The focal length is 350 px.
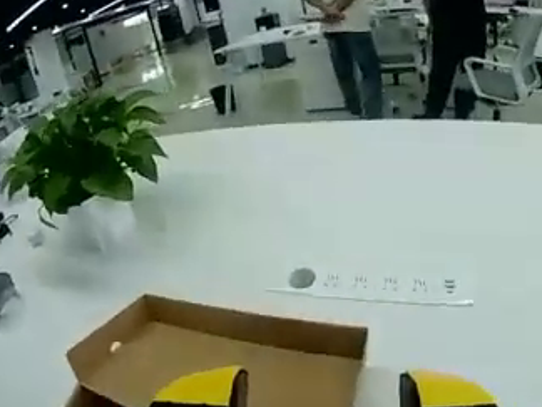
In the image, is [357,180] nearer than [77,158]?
No

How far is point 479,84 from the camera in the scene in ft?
5.850

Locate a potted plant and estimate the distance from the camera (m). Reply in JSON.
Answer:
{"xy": [84, 159], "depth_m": 0.579}

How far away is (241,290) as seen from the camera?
0.515 meters

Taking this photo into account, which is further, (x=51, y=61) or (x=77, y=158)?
(x=51, y=61)

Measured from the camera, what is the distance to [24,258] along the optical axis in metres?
0.762

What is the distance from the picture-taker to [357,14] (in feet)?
7.172

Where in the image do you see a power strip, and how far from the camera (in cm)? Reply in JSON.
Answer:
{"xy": [378, 287], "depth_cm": 45.6}

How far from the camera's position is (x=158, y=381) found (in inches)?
12.94

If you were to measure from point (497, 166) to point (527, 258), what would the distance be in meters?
0.277

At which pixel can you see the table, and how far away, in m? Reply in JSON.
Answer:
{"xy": [455, 223], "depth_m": 0.519}

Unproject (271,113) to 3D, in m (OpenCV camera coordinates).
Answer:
(-0.002, -0.915, 3.495)

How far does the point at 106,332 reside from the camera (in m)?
0.373

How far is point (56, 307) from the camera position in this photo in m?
0.575

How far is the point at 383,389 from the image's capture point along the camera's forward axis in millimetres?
334

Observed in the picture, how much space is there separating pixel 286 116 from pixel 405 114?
1.141m

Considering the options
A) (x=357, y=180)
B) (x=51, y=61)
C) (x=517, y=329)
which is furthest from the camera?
(x=51, y=61)

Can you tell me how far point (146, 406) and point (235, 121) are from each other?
342.5cm

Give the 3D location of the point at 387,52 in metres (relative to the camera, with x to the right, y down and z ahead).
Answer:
(0.942, -1.276, 2.647)

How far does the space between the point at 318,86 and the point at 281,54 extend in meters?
1.295
